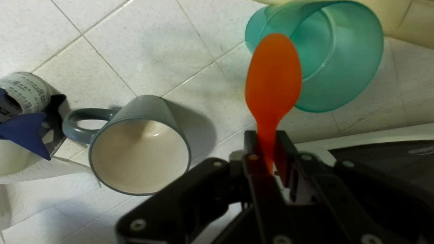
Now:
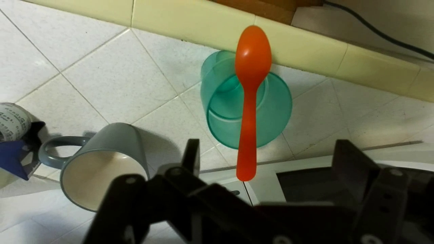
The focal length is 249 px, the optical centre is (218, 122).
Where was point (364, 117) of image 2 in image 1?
[422, 86]
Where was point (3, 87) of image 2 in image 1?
[18, 53]
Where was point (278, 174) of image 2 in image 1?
[330, 150]
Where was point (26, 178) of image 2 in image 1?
[48, 157]
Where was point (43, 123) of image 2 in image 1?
[64, 96]
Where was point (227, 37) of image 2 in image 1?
out of view
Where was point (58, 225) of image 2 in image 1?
[82, 213]
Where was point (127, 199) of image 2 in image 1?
on the gripper
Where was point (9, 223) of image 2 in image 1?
[30, 211]
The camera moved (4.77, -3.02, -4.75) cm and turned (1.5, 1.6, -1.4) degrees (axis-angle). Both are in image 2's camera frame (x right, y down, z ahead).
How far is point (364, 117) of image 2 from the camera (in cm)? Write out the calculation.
Same point in image 1: (422, 86)
Lens distortion: small
Without the rotation = (422, 86) rotated by (-1.5, -1.6, 1.4) degrees = (411, 98)
Disparity in x = 411 - 364 = 47 px
Pixels from centre = 411 - 218 = 193 px
Depth = (focal length * move right - pixels from centre * move ahead) / disparity = (249 * 4.77 - 193 * (-4.75)) / 47 = (1187.73 - (-916.75)) / 47 = 2104.48 / 47 = 44.8 cm
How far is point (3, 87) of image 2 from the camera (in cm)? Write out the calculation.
Same point in image 1: (18, 53)
Lens distortion: small
Without the rotation = (18, 53) rotated by (-1.5, -1.6, 1.4) degrees = (10, 53)
Disparity in y = 53 - 87 = -34 px
Pixels from centre = 53 - 122 = -69 px
Depth = (focal length * move down - pixels from centre * move ahead) / disparity = (249 * (-3.02) - (-69) * (-4.75)) / (-34) = (-751.98 - 327.75) / (-34) = -1079.73 / (-34) = 31.8 cm
